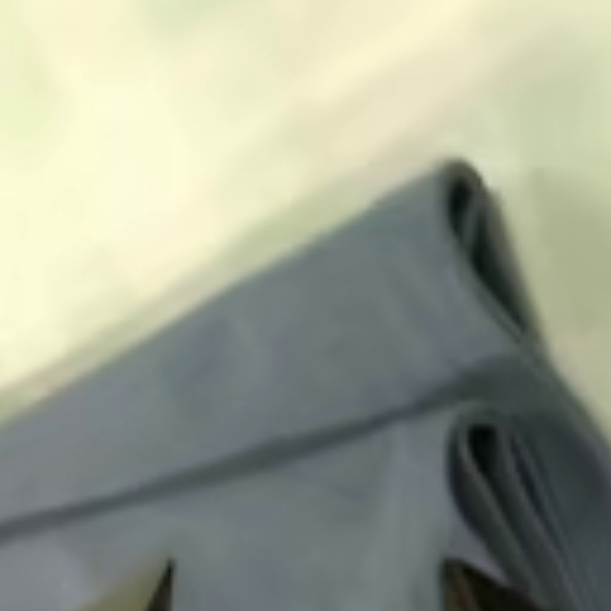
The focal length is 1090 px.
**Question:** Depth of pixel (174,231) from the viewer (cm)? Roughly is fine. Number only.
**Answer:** 26

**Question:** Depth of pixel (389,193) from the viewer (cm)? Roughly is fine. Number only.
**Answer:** 21

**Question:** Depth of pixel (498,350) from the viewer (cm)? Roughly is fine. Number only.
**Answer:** 20

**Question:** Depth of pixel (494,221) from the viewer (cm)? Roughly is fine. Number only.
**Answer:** 20

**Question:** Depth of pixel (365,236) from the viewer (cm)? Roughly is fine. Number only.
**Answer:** 22

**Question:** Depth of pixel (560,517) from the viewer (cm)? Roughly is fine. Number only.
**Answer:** 20

